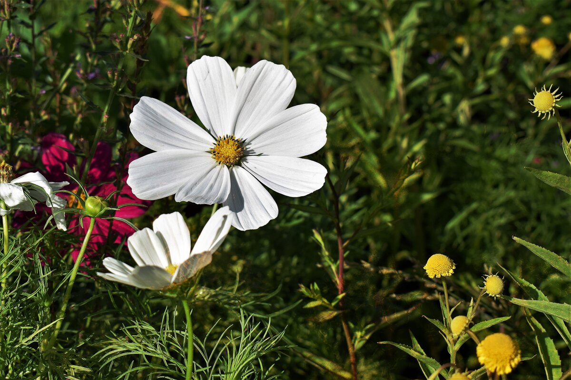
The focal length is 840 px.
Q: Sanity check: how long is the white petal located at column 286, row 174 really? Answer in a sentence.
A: It's 0.034 m long.
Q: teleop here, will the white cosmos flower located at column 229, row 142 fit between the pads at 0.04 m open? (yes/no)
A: No
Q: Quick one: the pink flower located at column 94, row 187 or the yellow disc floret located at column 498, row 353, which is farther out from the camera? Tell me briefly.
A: The pink flower.
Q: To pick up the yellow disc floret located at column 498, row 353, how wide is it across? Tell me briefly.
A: Maybe 0.014 m.
